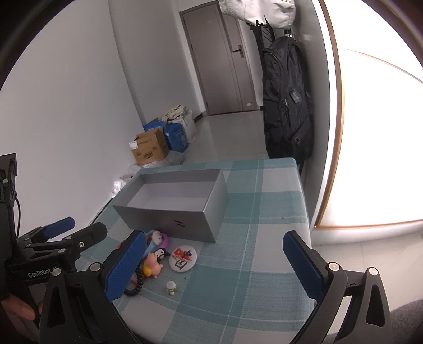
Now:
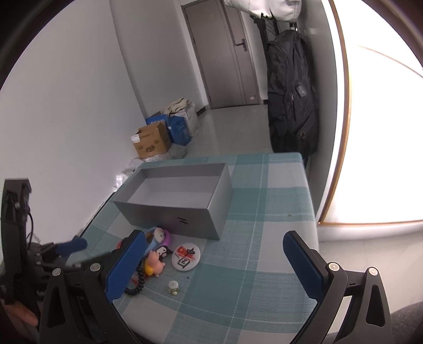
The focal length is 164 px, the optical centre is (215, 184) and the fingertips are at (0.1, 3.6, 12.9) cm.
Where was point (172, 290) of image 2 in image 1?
[170, 290]
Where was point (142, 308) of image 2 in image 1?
[140, 308]
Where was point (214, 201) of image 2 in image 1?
[209, 205]
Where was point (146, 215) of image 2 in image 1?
[144, 218]
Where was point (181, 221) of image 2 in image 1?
[178, 224]
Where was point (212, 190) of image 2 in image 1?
[207, 195]
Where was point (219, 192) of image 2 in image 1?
[214, 196]
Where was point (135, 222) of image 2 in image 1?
[133, 226]
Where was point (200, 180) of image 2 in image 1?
[196, 185]
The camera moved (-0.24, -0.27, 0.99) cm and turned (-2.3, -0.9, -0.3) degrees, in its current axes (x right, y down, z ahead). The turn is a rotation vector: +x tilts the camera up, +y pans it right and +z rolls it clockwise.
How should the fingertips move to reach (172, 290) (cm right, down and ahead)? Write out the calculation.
Same point in image 1: (170, 290)
Lens distortion: too large to triangulate
Depth by eye ≈ 15.8 cm
Right of the camera ≈ -5.1 cm
Down from the camera ≈ 12.5 cm
Offset = (right, down, depth) - fingertips = (-5.1, 12.5, 15.8) - (0.1, 3.6, 12.9) = (-5.2, 8.9, 2.9) cm
If I closed now, would that point be between the fingertips? no
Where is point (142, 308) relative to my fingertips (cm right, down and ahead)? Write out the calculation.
Same point in image 1: (140, 308)
Lens distortion: too large to triangulate
Depth by eye ≈ 14.5 cm
Right of the camera ≈ -9.3 cm
Down from the camera ≈ 15.7 cm
Offset = (right, down, depth) - fingertips = (-9.3, 15.7, 14.5) - (0.1, 3.6, 12.9) = (-9.4, 12.1, 1.6) cm
If I closed now, would that point be between the fingertips? no
